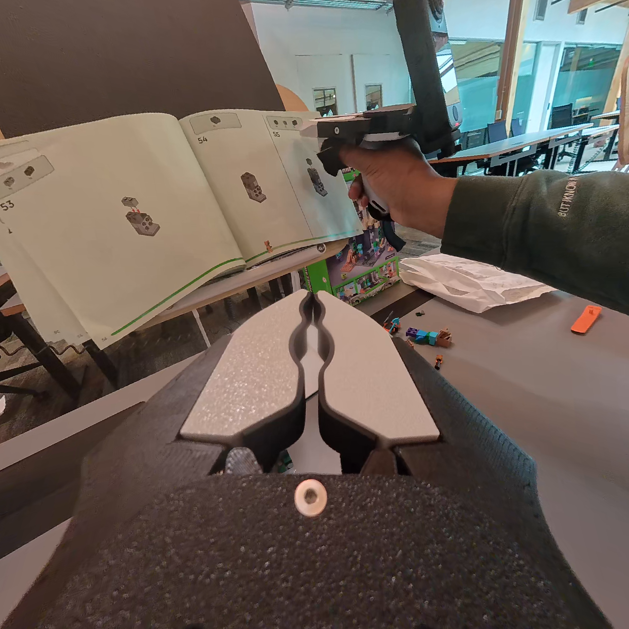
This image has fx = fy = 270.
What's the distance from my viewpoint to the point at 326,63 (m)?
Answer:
about 4.296 m
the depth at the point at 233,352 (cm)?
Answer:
about 8.7 cm
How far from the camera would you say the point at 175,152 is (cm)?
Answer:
about 27.3 cm
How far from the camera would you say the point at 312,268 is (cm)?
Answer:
about 52.9 cm
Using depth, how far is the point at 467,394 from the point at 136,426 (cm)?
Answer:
about 34.7 cm
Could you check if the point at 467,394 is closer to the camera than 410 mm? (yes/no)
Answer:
yes
